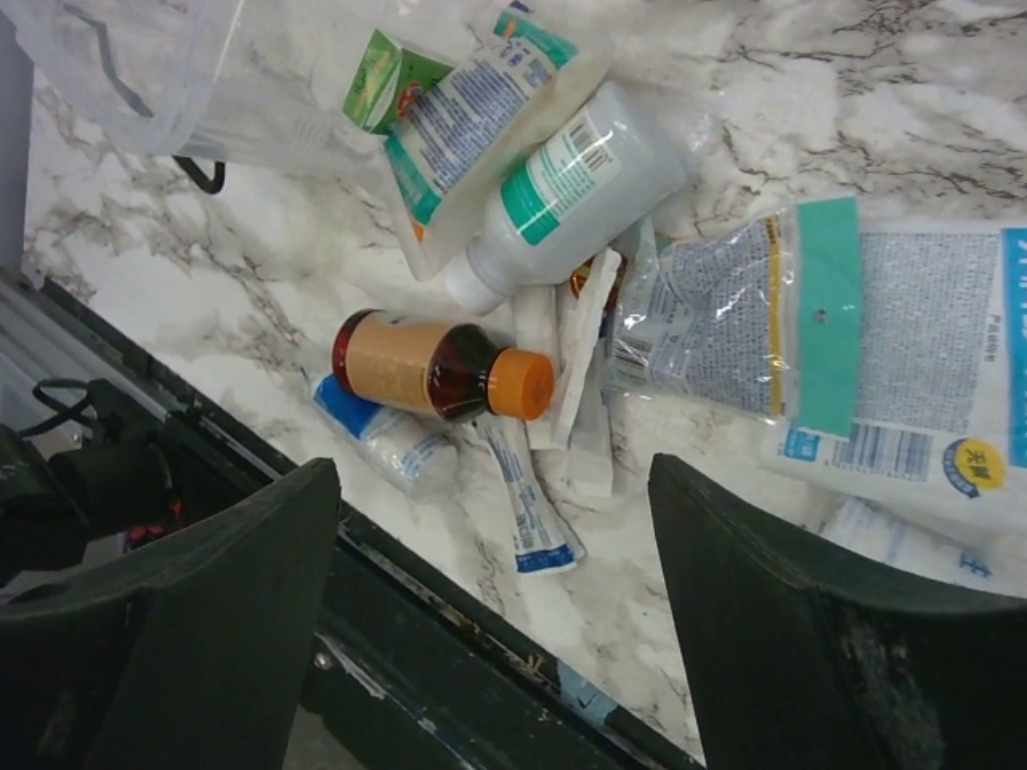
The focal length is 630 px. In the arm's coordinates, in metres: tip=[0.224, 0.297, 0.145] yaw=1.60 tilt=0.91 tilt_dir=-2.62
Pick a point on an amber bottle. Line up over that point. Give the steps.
Amber bottle: pixel (443, 369)
Spot straight below the gripper: (666, 406)
Error right in the picture ≈ -0.082 m
Error up in the picture ≈ 0.015 m
Picture right, in the arm's axes = (cos(yaw), sin(yaw)) = (cos(1.60), sin(1.60)) = (-0.029, 1.000)
Picture up, in the arm's axes = (-sin(yaw), cos(yaw)) = (-1.000, -0.029)
Move = error right * picture right + error up * picture up = -0.082 * (-0.029, 1.000) + 0.015 * (-1.000, -0.029) = (-0.013, -0.082) m
Target = tip + move = (0.224, 0.297) + (-0.013, -0.082) = (0.211, 0.215) m
Distance to move = sqrt((-0.013)^2 + (-0.082)^2) = 0.083 m
Lined up already (within 0.02 m)? 0.083 >= 0.02, so no
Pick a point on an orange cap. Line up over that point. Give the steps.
Orange cap: pixel (522, 380)
Spot straight below the gripper: (666, 406)
Error right in the picture ≈ -0.049 m
Error up in the picture ≈ 0.011 m
Picture right, in the arm's axes = (cos(yaw), sin(yaw)) = (cos(1.60), sin(1.60)) = (-0.029, 1.000)
Picture up, in the arm's axes = (-sin(yaw), cos(yaw)) = (-1.000, -0.029)
Move = error right * picture right + error up * picture up = -0.049 * (-0.029, 1.000) + 0.011 * (-1.000, -0.029) = (-0.010, -0.049) m
Target = tip + move = (0.224, 0.297) + (-0.010, -0.049) = (0.214, 0.248) m
Distance to move = sqrt((-0.010)^2 + (-0.049)^2) = 0.050 m
Lined up already (within 0.02 m)? 0.050 >= 0.02, so no
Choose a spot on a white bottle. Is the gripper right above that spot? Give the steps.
White bottle: pixel (612, 164)
Spot straight below the gripper: (666, 406)
Error right in the picture ≈ -0.005 m
Error up in the picture ≈ 0.088 m
Picture right, in the arm's axes = (cos(yaw), sin(yaw)) = (cos(1.60), sin(1.60)) = (-0.029, 1.000)
Picture up, in the arm's axes = (-sin(yaw), cos(yaw)) = (-1.000, -0.029)
Move = error right * picture right + error up * picture up = -0.005 * (-0.029, 1.000) + 0.088 * (-1.000, -0.029) = (-0.088, -0.008) m
Target = tip + move = (0.224, 0.297) + (-0.088, -0.008) = (0.136, 0.289) m
Distance to move = sqrt((-0.088)^2 + (-0.008)^2) = 0.088 m
Lined up (within 0.02 m)? 0.088 >= 0.02, so no
